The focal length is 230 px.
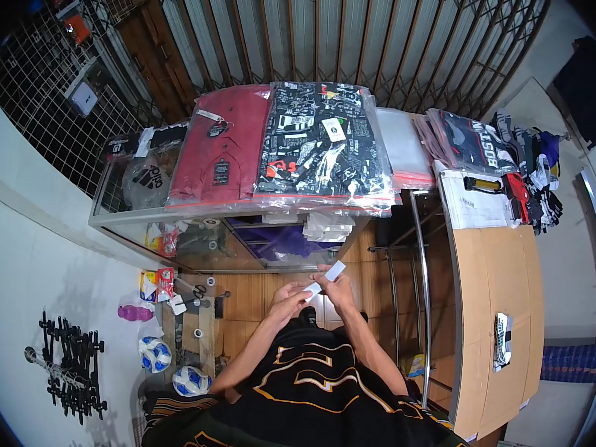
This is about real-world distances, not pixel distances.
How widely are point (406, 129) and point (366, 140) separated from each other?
529mm

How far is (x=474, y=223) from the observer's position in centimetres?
60.0

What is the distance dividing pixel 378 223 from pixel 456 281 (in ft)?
3.364

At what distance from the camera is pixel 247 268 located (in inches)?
59.32

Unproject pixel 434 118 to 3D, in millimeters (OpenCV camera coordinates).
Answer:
(530, -412, 706)

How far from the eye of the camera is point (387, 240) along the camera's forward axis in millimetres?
1530

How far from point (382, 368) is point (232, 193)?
1.654 ft

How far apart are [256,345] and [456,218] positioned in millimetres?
687

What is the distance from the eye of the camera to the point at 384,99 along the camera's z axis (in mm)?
1637

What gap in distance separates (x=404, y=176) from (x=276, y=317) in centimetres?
62.4

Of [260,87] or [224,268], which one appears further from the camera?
[224,268]

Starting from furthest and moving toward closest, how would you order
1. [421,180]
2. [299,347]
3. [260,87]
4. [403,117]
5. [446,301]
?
[446,301] → [403,117] → [421,180] → [260,87] → [299,347]

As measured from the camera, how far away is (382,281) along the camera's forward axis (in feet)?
4.911

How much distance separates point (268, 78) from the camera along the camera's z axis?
150.6 cm

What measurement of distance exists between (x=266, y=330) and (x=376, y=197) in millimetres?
390

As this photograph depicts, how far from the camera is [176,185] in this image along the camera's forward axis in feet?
1.653

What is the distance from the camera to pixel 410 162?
0.779m

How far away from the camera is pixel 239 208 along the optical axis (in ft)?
1.618

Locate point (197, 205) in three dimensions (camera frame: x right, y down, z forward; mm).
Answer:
(-229, -41, 489)

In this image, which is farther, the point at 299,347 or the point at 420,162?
the point at 420,162

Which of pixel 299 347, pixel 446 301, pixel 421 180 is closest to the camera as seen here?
pixel 299 347

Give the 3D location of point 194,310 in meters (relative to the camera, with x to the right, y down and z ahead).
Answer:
(-0.649, 0.542, 1.253)

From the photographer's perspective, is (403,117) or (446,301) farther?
(446,301)
